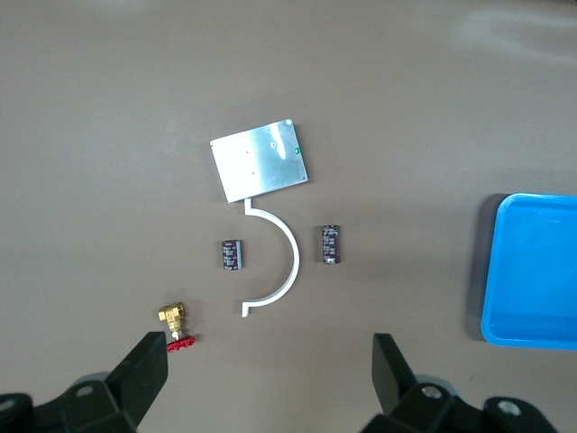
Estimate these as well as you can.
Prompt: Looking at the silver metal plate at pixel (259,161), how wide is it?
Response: 12.9cm wide.

